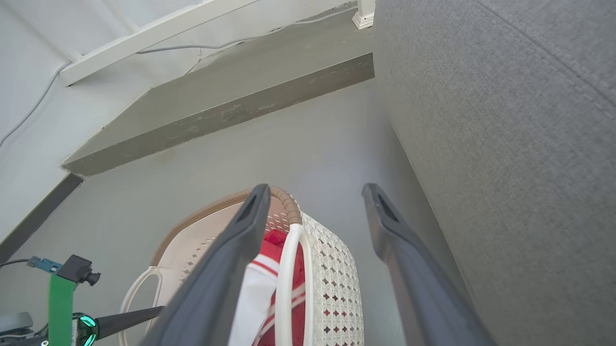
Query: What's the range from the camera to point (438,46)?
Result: 201 millimetres.
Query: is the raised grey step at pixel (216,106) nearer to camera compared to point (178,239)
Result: No.
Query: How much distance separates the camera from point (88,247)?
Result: 585 millimetres.
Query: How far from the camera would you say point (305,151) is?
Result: 543 millimetres.
